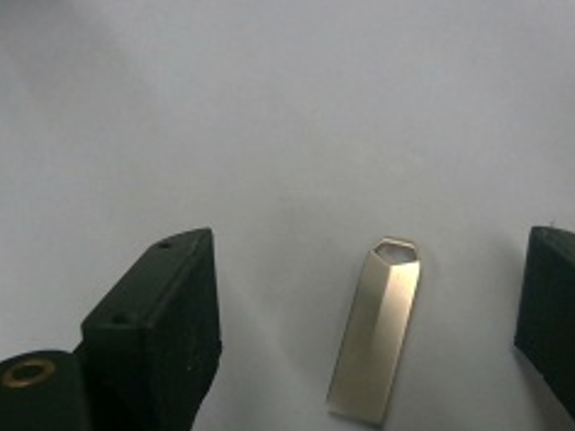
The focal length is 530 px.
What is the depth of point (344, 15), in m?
0.134
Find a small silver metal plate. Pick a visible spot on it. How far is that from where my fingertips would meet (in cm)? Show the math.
Where the fingertips would meet: pixel (374, 308), depth ≈ 11.2 cm
Small silver metal plate: pixel (386, 293), depth ≈ 11.2 cm
Ahead = object depth - fingertip depth = 11.2 - 11.2 = 0.0 cm
Right of the fingertips ≈ 0.2 cm
Down from the fingertips ≈ -0.3 cm
Straight-line distance = √(ahead² + right² + down²) = √(0.0² + 0.2² + (-0.3)²) = 0.4 cm
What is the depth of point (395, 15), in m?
0.131
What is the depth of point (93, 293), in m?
0.131
